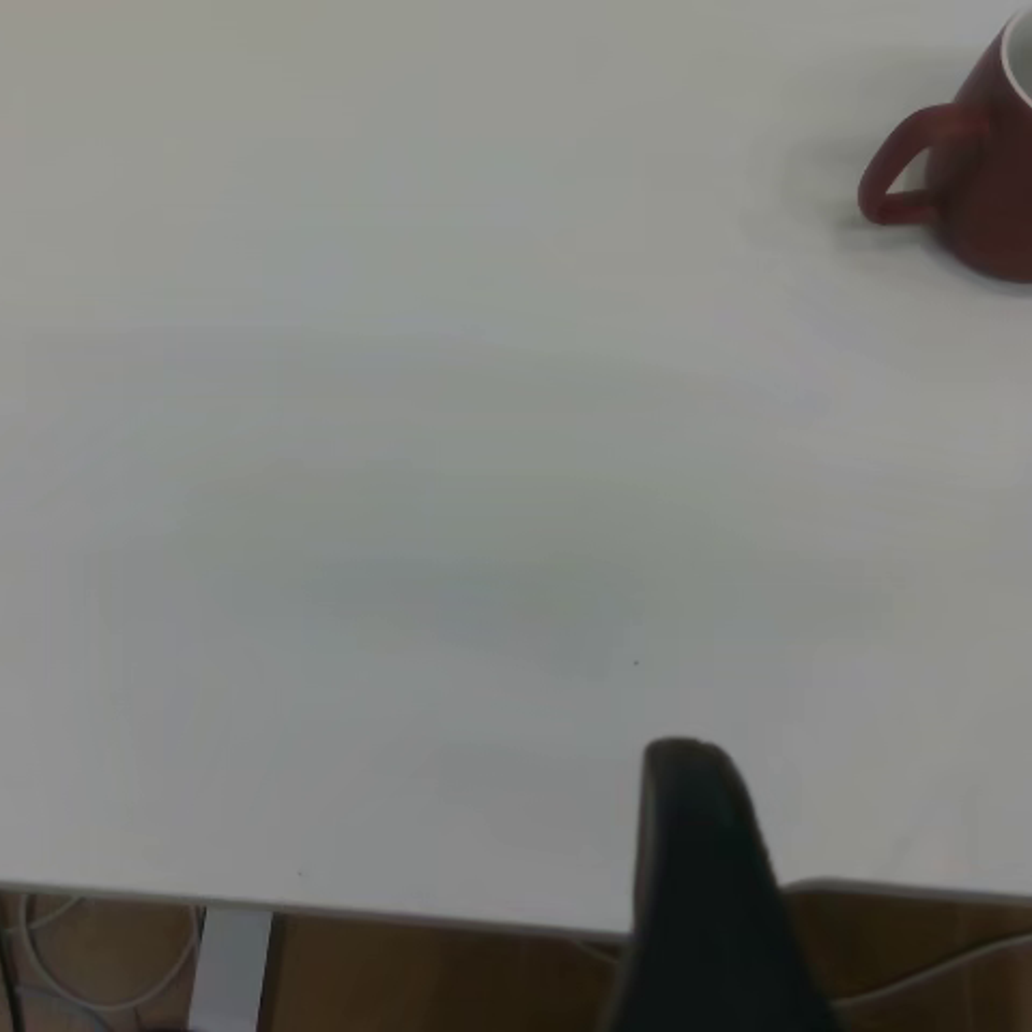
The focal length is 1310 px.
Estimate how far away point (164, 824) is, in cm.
47.0
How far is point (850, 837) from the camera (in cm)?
46.7
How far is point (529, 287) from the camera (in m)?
0.57
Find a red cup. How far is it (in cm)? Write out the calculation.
Position in the image: (1024, 194)
Edges: (992, 46), (992, 274)
Apparent span = 274 - 46 = 228 px
Actual span ≈ 9.5 cm
Distance = focal length · actual span / apparent span = 1310 · 9.5 / 228 = 54.6 cm
